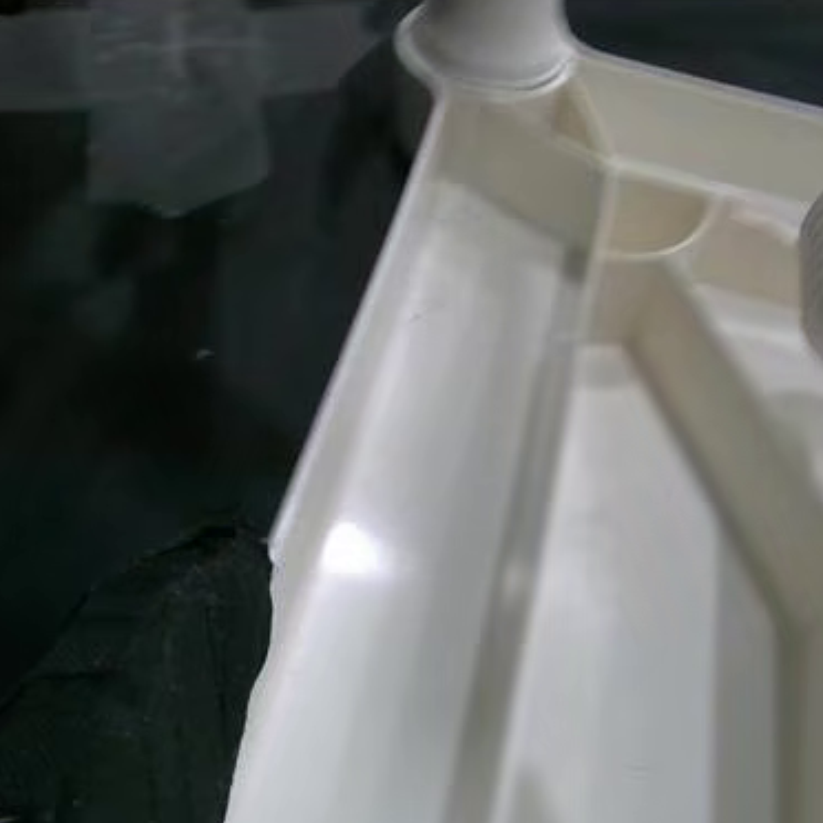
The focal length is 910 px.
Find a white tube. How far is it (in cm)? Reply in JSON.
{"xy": [487, 29], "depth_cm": 25.3}
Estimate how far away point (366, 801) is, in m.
0.171
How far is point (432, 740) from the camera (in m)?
0.179
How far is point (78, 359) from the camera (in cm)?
23.2
